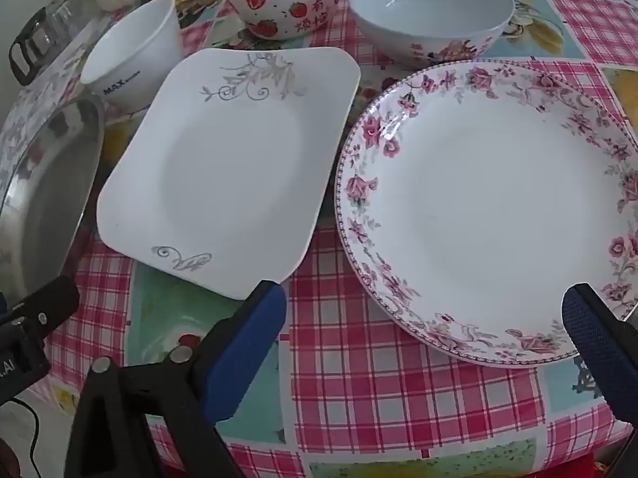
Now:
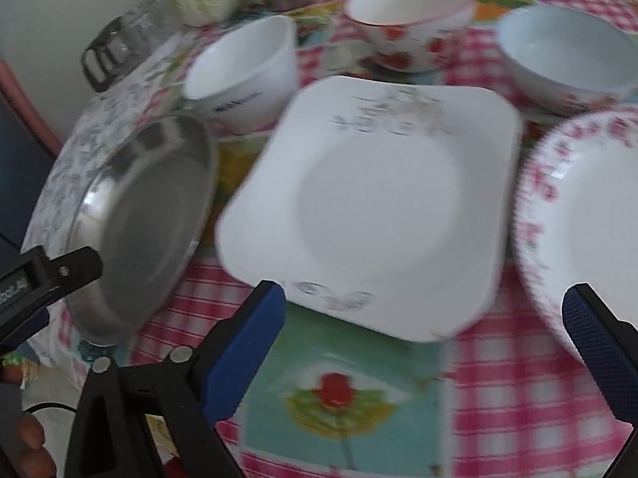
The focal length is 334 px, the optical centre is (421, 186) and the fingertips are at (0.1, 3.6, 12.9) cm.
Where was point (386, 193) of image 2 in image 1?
[236, 157]
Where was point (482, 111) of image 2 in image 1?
[329, 70]
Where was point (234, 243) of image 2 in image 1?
[108, 214]
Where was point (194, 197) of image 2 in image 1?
[88, 178]
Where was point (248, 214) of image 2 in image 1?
[121, 187]
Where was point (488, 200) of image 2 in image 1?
[319, 157]
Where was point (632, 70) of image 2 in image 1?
[496, 17]
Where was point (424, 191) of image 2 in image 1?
[270, 153]
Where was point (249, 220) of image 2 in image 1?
[122, 192]
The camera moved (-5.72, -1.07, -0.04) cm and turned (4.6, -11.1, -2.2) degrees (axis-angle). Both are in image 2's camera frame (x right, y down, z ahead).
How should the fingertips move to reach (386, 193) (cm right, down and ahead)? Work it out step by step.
Same point in image 1: (236, 157)
Lens distortion: too large to triangulate
Estimated depth ≈ 21.2 cm
Right of the camera = (x - centre x) * depth / focal length = (386 - 421) * 21.2 / 334 = -2.2 cm
Down from the camera = (y - centre y) * depth / focal length = (193 - 186) * 21.2 / 334 = 0.4 cm
From the fingertips = (right, down, depth) - fingertips = (-2.2, 0.4, 21.2) - (0.1, 3.6, 12.9) = (-2.3, -3.2, 8.3) cm
Between the fingers? no
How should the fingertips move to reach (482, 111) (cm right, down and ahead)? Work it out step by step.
Same point in image 1: (329, 70)
Lens distortion: too large to triangulate
Estimated depth ≈ 21.4 cm
Right of the camera ≈ 4.1 cm
Down from the camera ≈ -4.9 cm
From the fingertips = (right, down, depth) - fingertips = (4.1, -4.9, 21.4) - (0.1, 3.6, 12.9) = (4.0, -8.5, 8.5) cm
Between the fingers? no
